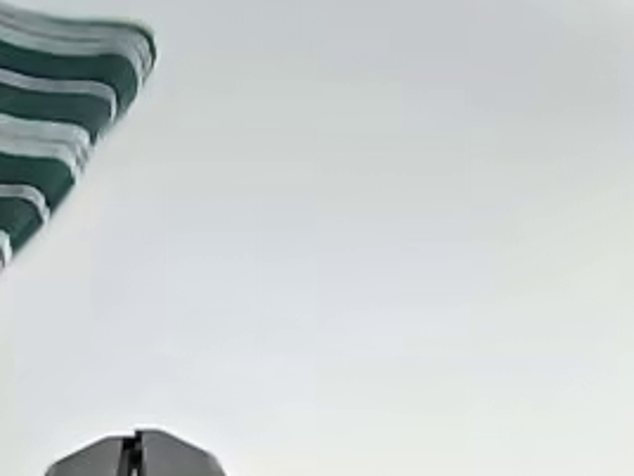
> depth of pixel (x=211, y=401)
Roughly 16.8 cm
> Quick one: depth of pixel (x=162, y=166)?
Roughly 22.5 cm
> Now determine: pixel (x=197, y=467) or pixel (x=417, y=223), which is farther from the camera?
Pixel (x=417, y=223)
